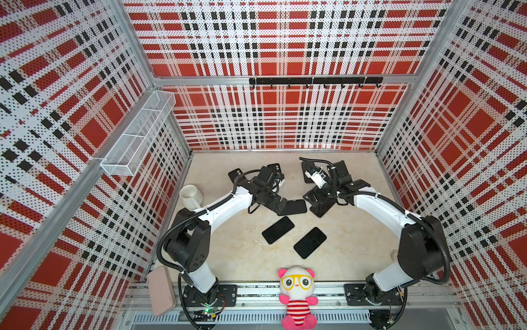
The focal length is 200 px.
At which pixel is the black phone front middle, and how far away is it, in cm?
(284, 225), 93.0 cm
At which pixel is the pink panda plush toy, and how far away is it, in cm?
(297, 284), 70.4 cm
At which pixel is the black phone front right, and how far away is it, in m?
(312, 241), 0.877 m
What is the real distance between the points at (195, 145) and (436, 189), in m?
1.251
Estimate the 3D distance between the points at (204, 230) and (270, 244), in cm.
47.8
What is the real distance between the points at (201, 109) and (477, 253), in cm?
126.9
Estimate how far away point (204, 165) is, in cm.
117.9
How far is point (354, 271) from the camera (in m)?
0.817
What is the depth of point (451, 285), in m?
0.769
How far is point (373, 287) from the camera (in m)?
0.655
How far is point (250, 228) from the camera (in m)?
0.922
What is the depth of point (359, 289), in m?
0.752
